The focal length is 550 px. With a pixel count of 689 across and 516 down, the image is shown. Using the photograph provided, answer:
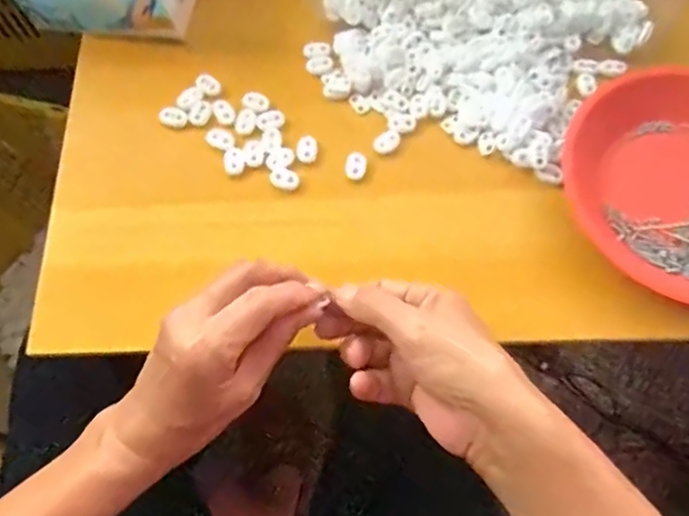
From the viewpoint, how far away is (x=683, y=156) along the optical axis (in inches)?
17.45

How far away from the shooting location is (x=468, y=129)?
1.455ft

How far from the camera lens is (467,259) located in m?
0.421

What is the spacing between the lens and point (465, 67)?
450 millimetres

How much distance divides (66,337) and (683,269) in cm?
44.4

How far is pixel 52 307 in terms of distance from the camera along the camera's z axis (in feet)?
1.290

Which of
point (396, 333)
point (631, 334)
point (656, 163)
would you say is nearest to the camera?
point (396, 333)

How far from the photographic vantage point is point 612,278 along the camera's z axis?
400 millimetres

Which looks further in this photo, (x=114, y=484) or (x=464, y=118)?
(x=464, y=118)

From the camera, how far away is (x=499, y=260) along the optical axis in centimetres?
41.8

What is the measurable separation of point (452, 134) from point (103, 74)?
28.5 cm

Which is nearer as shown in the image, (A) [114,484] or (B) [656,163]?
(A) [114,484]

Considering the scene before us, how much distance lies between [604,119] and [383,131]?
174mm

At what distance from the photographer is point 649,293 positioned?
1.290 ft

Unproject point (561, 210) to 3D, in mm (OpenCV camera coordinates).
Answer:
(164, -36, 419)

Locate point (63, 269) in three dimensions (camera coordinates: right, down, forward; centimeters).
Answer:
(-20.3, 0.9, 40.2)

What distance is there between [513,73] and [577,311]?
0.194 metres

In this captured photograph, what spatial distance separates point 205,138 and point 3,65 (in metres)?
0.851

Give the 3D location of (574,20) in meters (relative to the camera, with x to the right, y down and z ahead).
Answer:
(0.192, -0.199, 0.462)

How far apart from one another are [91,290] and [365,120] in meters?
0.245

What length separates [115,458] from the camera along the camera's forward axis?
0.312 metres

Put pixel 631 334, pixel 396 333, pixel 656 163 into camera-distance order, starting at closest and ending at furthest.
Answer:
pixel 396 333 < pixel 631 334 < pixel 656 163
